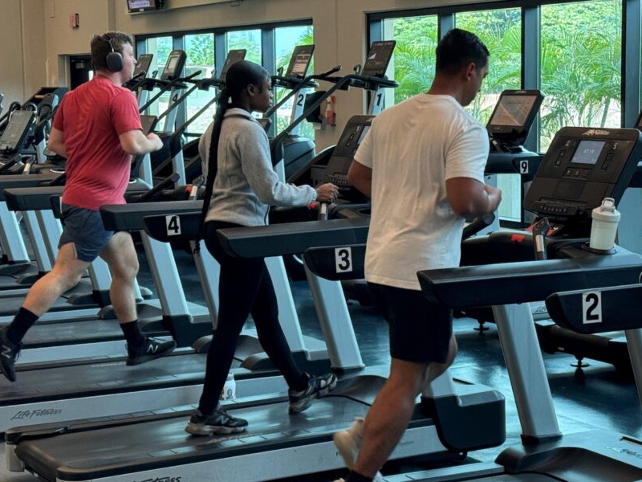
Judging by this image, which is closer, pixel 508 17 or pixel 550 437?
pixel 550 437

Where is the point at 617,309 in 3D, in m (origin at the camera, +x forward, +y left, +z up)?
(2.42, -0.67, -0.16)

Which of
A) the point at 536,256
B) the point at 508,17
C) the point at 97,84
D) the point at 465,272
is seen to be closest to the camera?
the point at 465,272

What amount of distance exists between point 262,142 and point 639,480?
5.06ft

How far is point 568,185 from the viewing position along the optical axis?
334 centimetres

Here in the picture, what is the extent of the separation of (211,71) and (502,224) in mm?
4476

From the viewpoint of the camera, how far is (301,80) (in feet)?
18.5

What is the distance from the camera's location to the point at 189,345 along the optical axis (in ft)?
17.2

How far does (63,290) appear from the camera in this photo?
440 centimetres

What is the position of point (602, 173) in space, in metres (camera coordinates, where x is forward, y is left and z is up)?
(3.25, -0.86, 0.20)

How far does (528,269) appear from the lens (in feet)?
9.15

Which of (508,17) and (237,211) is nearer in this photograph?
(237,211)

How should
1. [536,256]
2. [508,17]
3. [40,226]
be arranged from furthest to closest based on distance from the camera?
[508,17], [40,226], [536,256]

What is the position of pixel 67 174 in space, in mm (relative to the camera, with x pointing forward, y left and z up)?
(4511, 1069, 280)

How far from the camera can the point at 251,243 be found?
3400 millimetres

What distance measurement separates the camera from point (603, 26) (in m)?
7.74

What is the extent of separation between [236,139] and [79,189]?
3.97ft

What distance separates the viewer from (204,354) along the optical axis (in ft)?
16.0

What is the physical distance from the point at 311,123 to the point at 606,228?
23.9 feet

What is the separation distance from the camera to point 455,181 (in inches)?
105

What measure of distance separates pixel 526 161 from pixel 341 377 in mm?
1705

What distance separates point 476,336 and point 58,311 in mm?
2341
